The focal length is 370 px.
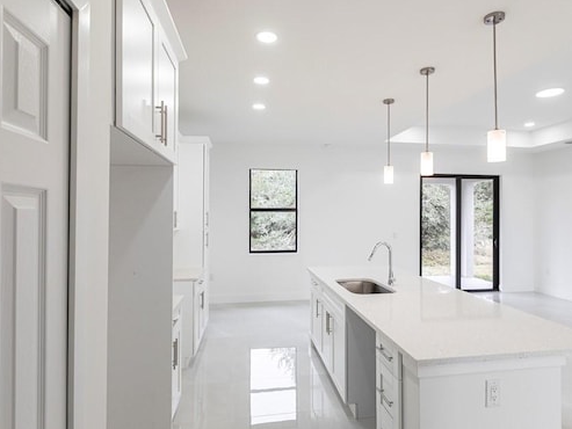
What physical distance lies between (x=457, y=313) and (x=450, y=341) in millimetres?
535

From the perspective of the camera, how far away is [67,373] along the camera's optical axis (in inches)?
32.9

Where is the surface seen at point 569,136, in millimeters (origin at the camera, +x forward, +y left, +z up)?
(5223, -4156, 1147)

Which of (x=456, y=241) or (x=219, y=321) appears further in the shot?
(x=456, y=241)

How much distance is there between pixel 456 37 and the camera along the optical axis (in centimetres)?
237

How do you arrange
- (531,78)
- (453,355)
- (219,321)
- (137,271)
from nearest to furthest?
(453,355) → (137,271) → (531,78) → (219,321)

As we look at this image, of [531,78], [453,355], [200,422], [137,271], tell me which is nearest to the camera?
[453,355]

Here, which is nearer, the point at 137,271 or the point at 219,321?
the point at 137,271

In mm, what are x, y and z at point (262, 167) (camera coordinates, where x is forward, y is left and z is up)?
(6119, 377, 777)

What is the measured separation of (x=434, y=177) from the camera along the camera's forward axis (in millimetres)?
6525

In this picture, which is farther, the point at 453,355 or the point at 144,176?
the point at 144,176

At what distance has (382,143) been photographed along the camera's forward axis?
5.95 m

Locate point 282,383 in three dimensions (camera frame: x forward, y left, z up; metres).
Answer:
(3.05, 0.03, -1.43)

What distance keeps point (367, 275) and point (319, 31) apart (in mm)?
2143

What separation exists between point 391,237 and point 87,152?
5946mm

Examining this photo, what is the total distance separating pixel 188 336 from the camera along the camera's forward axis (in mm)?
3404

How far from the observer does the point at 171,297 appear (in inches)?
70.8

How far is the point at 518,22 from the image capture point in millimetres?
2169

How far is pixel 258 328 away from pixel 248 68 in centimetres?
309

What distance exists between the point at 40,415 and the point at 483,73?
3412mm

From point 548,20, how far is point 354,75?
135 cm

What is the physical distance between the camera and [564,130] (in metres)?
5.31

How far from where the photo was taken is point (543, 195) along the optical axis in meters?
6.42
